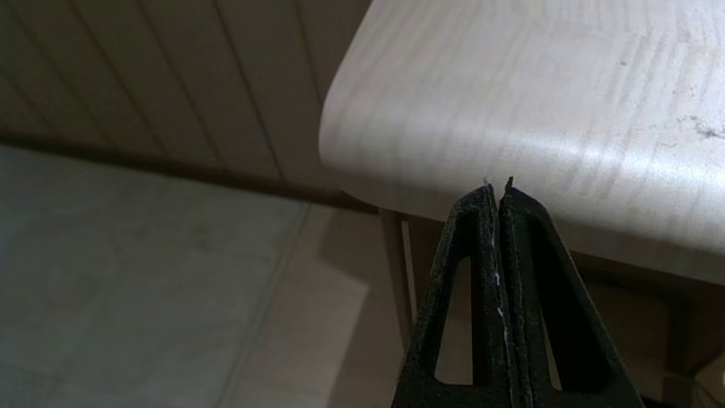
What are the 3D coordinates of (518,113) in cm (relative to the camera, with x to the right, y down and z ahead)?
(9.5, -5.4, 34.5)

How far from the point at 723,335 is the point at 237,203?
2.973ft

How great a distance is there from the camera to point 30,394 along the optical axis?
1074 millimetres

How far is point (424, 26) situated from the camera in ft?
1.28

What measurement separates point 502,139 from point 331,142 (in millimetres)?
102

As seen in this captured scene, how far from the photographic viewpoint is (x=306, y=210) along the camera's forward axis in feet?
3.86

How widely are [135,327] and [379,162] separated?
890 millimetres

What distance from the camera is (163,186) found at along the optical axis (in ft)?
4.12

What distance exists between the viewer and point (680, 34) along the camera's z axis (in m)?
0.36

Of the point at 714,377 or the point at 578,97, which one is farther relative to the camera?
the point at 714,377

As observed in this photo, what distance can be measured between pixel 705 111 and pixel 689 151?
0.03 m

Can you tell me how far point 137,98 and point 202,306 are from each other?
1.245 ft

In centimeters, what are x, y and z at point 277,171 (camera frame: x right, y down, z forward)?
(-15.2, -5.8, 112.2)

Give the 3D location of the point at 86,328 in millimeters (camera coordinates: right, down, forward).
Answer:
(-492, 228, 1118)

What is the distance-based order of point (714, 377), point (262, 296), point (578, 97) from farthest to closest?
point (262, 296), point (714, 377), point (578, 97)

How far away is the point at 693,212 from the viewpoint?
31.2cm

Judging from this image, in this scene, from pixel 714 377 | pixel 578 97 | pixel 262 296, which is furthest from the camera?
pixel 262 296

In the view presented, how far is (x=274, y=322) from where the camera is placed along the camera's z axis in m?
1.06

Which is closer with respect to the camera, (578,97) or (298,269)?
(578,97)

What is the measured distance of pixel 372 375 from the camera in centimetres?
98.3

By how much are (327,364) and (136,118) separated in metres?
0.56

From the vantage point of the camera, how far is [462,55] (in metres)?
0.37
